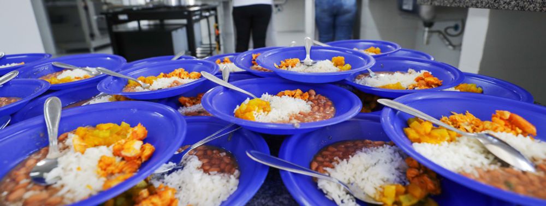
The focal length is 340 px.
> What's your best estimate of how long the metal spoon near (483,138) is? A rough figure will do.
17 centimetres
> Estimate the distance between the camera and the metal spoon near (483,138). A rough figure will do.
36 centimetres
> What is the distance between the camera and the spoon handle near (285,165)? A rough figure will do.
37 centimetres
